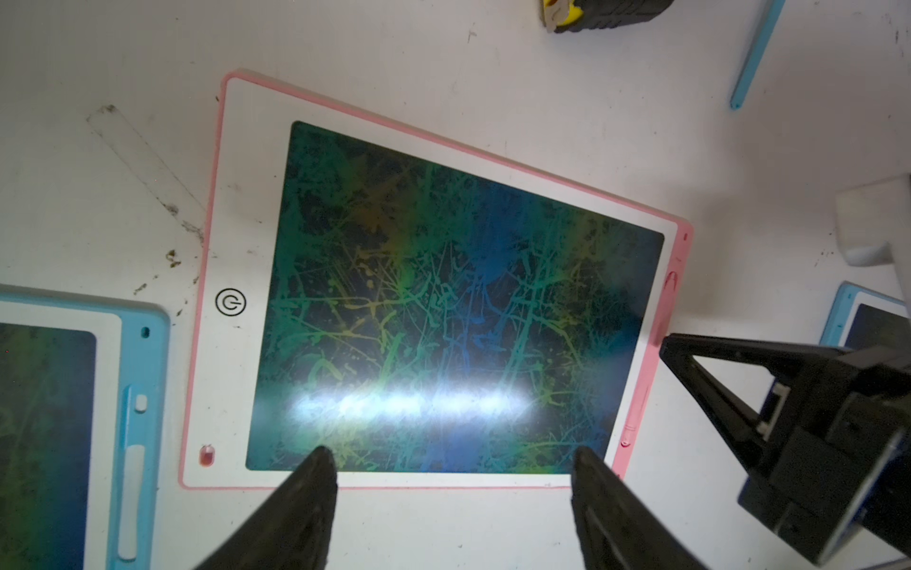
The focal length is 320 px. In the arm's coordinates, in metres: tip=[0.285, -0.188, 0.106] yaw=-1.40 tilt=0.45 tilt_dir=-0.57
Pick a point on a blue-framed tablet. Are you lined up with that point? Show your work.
Blue-framed tablet: pixel (83, 353)
Spot straight below the gripper: (402, 354)
Offset right in the image: about -0.140 m
Offset up in the image: about 0.015 m
Image right, in the arm's axes = (cos(yaw), sin(yaw)) = (cos(-1.40), sin(-1.40)) = (0.170, -0.985)
Image up, in the arm's axes = (-sin(yaw), cos(yaw)) = (0.985, 0.170)
Move = offset right * image right + offset up * image up = -0.140 * (0.170, -0.985) + 0.015 * (0.985, 0.170) = (-0.009, 0.140) m
Goal = tip + move = (0.285, -0.188) + (-0.009, 0.140) = (0.276, -0.048) m
Length of the move = sqrt((-0.009)^2 + 0.140^2) = 0.140 m
Lined up (within 0.02 m)? 0.140 >= 0.02, so no
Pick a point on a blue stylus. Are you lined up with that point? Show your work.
Blue stylus: pixel (764, 34)
Spot straight below the gripper: (402, 354)
Offset right in the image: about 0.250 m
Offset up in the image: about 0.189 m
Image right, in the arm's axes = (cos(yaw), sin(yaw)) = (cos(-1.40), sin(-1.40)) = (0.170, -0.985)
Image up, in the arm's axes = (-sin(yaw), cos(yaw)) = (0.985, 0.170)
Move = offset right * image right + offset up * image up = 0.250 * (0.170, -0.985) + 0.189 * (0.985, 0.170) = (0.229, -0.214) m
Goal = tip + move = (0.285, -0.188) + (0.229, -0.214) = (0.514, -0.402) m
Length of the move = sqrt(0.229^2 + (-0.214)^2) = 0.313 m
Lined up (within 0.02 m)? 0.313 >= 0.02, so no
